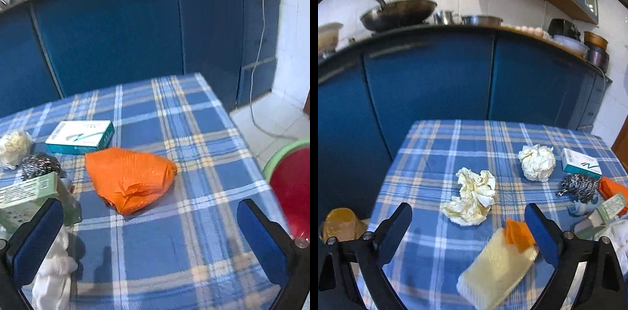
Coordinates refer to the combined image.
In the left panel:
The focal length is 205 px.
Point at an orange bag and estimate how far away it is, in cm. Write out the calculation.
Position in the image: (130, 177)
Edge pixels: (95, 190), (167, 158)
Span in pixels = sqrt((167 - 95)^2 + (190 - 158)^2) = 79 px
True span: about 7.7 cm
Depth = focal length * true span / span in pixels = 205 * 7.7 / 79 = 20.0 cm
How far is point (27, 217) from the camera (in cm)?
16.2
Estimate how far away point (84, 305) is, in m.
0.126
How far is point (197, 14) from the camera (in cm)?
64.6
